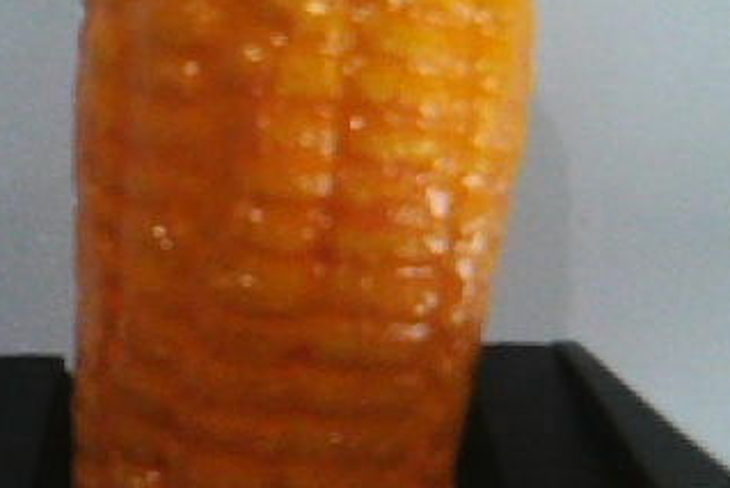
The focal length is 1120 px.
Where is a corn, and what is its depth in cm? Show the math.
Position in the image: (305, 42)
Opposite edges: (79, 214), (500, 233)
Size in the image = √((500 − 79)² + (233 − 214)²) = 421 px
Real size ≈ 3.6 cm
Distance from the camera = focal length × real size ÷ size in the image = 1120 × 3.6 ÷ 421 = 9.6 cm
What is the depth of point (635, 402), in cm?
9.7
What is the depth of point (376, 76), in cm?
8.8
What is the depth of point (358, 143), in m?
0.089
